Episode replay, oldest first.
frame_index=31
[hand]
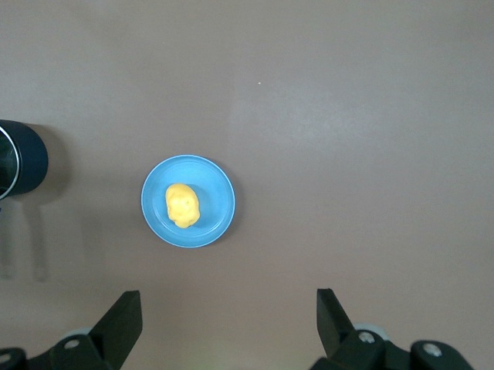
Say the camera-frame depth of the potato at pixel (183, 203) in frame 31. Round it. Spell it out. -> fifty-nine centimetres
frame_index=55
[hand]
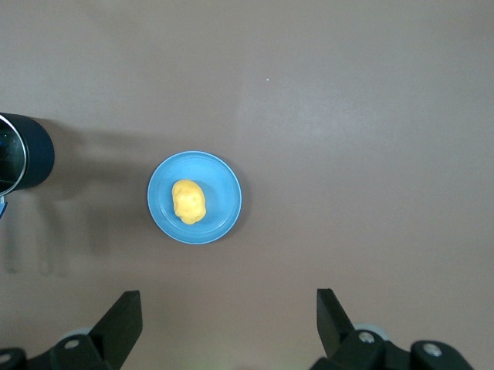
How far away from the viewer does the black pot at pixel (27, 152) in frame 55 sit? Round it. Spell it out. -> fifty-six centimetres
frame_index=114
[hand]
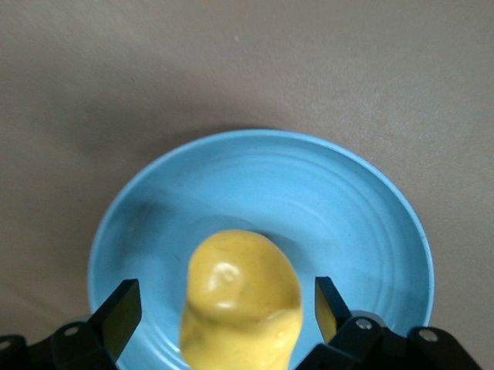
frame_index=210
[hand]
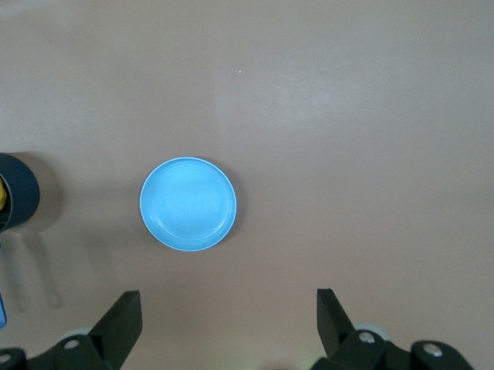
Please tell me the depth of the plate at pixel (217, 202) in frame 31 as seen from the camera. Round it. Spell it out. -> sixty-four centimetres
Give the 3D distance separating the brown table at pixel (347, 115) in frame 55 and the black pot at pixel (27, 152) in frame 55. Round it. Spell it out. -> sixty-three centimetres
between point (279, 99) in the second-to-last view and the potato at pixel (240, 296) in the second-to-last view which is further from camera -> point (279, 99) in the second-to-last view
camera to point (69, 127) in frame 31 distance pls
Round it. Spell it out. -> sixty-three centimetres
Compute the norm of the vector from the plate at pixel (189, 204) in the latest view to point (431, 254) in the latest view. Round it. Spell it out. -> fifty-four centimetres
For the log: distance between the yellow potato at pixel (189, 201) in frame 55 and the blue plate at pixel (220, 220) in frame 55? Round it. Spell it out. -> nine centimetres
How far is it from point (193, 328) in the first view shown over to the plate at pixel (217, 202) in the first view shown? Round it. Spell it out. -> thirty-one centimetres
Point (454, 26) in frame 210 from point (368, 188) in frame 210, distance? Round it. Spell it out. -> thirty-five centimetres
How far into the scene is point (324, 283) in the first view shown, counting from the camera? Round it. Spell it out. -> sixty-six centimetres
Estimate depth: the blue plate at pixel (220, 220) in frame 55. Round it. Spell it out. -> sixty-four centimetres
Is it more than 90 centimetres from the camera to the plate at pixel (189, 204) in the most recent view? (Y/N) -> N
